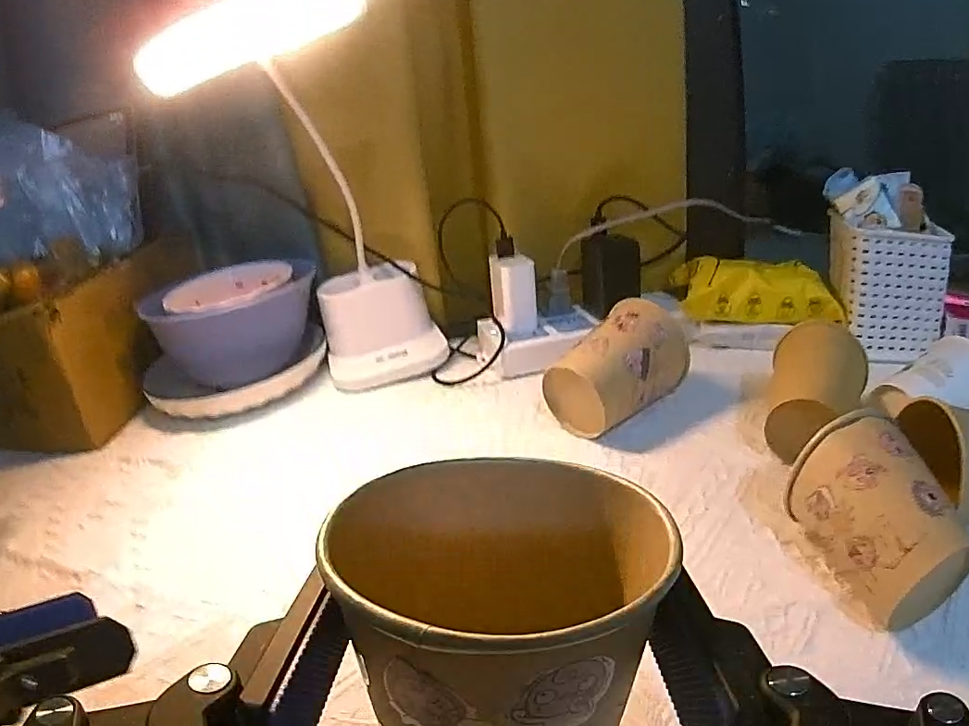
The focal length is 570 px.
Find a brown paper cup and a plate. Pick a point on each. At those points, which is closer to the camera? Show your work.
Brown paper cup: pixel (631, 361), depth ≈ 34.5 cm
Plate: pixel (168, 386), depth ≈ 43.8 cm
Depths: 34.5 < 43.8
Answer: brown paper cup
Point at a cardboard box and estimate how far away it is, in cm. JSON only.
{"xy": [50, 374], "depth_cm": 34.6}
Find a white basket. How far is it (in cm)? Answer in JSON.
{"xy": [888, 277], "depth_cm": 37.2}
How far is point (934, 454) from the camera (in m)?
0.226
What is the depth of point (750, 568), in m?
0.247
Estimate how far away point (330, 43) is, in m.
0.363
